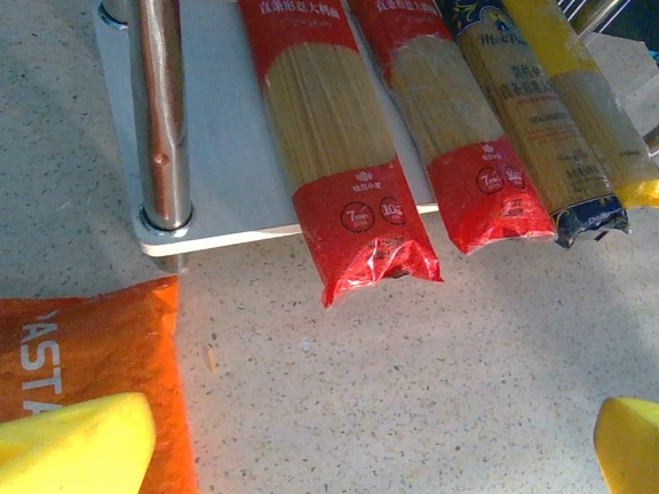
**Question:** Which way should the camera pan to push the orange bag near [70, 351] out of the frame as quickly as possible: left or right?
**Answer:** right

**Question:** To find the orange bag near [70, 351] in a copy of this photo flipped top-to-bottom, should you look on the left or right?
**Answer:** left

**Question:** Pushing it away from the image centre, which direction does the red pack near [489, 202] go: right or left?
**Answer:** right

